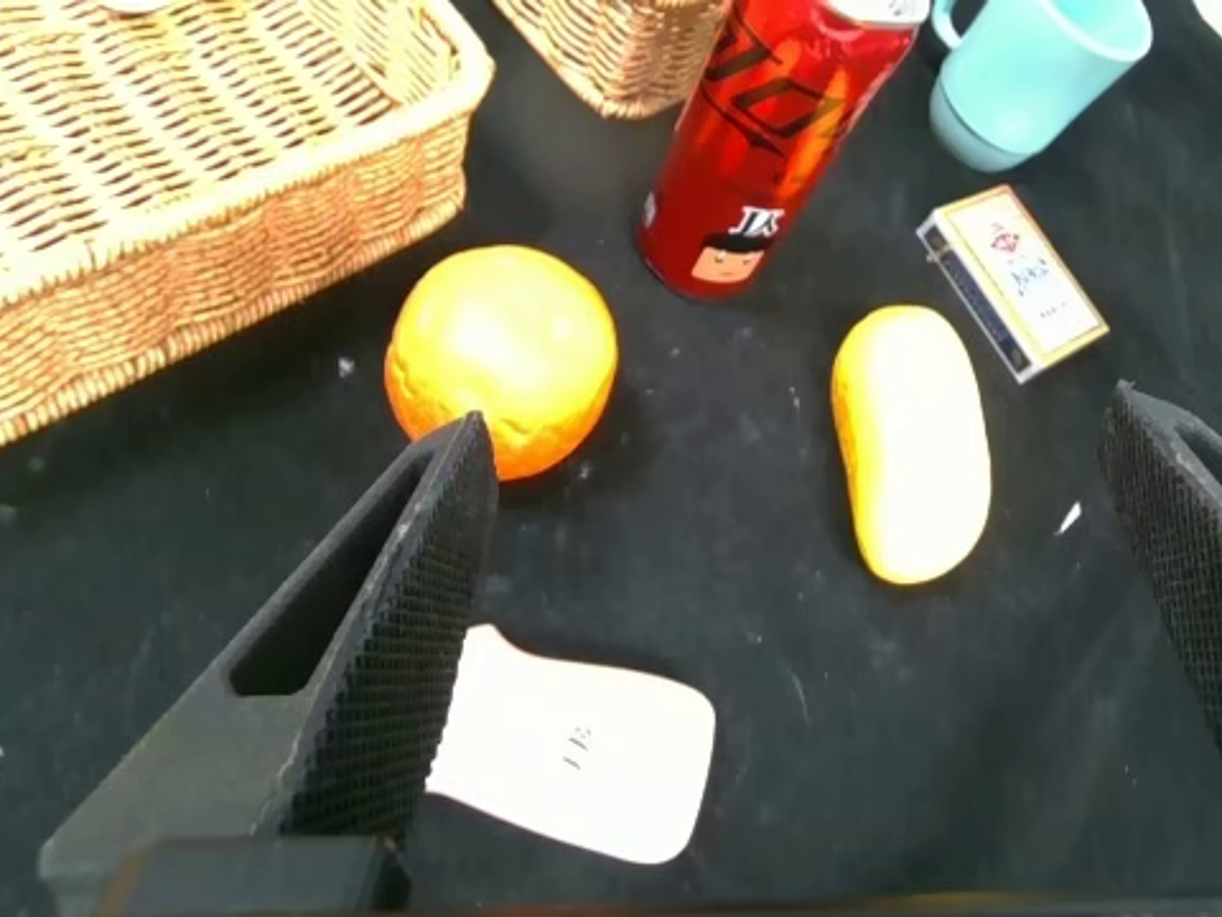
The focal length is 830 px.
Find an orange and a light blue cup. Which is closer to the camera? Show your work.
Orange: at (505, 329), depth ≈ 24.2 cm
Light blue cup: at (1042, 52), depth ≈ 39.8 cm
Compare the depths: 24.2 < 39.8
Answer: orange
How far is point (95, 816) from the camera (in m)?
0.065
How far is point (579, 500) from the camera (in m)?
0.302
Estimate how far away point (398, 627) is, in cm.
8.8
